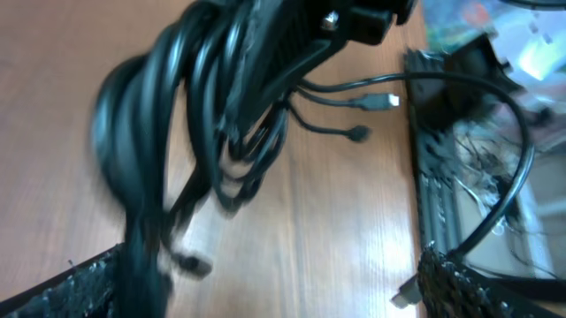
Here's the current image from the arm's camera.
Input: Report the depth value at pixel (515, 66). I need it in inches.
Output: 12 in
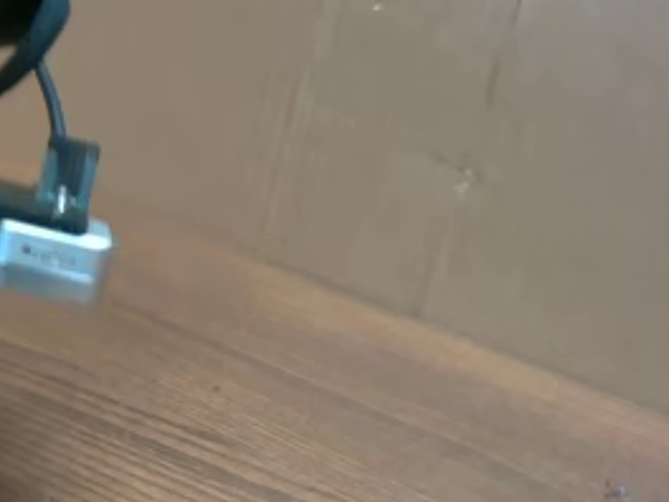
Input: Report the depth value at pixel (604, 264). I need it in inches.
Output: 24 in
